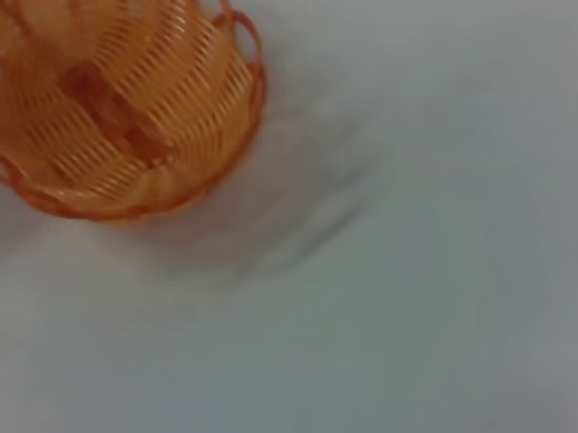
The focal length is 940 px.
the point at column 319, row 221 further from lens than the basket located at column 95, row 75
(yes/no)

no

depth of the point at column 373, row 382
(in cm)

I'd say 34.6 centimeters.

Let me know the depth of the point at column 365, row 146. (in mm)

410 millimeters or so.

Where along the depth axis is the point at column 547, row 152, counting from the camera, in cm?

The camera is 39.1 centimeters from the point at column 547, row 152.

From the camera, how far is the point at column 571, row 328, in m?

Close to 0.346 meters.

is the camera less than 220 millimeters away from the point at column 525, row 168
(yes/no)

no

